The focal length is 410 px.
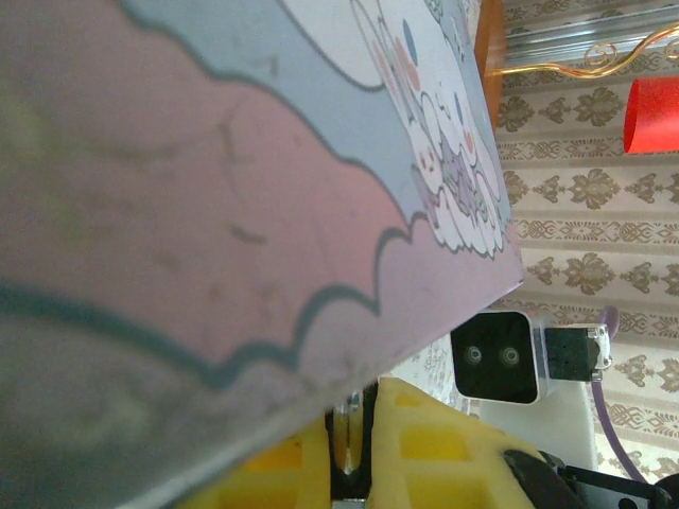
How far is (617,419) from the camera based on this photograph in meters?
0.620

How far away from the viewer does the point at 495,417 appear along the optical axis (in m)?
0.197

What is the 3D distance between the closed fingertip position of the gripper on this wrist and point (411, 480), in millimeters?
36

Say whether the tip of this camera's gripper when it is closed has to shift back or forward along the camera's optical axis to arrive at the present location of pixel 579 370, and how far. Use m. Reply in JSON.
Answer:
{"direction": "forward", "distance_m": 0.083}

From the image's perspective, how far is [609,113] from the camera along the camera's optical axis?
0.679 m

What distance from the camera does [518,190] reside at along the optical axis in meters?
0.731

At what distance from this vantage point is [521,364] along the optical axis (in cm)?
18.3

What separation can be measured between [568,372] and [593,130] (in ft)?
2.152

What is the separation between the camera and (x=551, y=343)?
0.184 meters

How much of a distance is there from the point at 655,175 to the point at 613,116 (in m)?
0.119

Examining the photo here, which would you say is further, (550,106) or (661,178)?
(550,106)

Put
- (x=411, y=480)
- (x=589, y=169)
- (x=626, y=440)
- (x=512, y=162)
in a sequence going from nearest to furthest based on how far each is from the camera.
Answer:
(x=411, y=480) < (x=626, y=440) < (x=589, y=169) < (x=512, y=162)

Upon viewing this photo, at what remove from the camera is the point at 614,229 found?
655 millimetres

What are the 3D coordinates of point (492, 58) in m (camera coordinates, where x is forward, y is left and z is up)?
(0.560, -0.204, 0.268)

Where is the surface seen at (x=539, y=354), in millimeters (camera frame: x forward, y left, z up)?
(181, -87, -44)

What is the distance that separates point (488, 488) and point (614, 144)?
77.7 cm

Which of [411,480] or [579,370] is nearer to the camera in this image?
[411,480]

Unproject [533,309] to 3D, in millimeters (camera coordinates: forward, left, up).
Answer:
(695, -321, -91)

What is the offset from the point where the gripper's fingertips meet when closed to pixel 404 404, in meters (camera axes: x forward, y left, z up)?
(-0.014, -0.010, 0.006)

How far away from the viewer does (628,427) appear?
613 mm

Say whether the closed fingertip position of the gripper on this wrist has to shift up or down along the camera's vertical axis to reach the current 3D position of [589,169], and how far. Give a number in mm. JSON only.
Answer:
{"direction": "up", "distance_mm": 178}

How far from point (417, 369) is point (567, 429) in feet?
0.740

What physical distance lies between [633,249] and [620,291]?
6.8cm

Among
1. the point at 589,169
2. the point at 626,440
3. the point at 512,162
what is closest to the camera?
the point at 626,440

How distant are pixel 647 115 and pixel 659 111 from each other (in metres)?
0.010

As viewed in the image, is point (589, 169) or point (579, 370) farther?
point (589, 169)

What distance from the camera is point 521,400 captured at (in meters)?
0.181
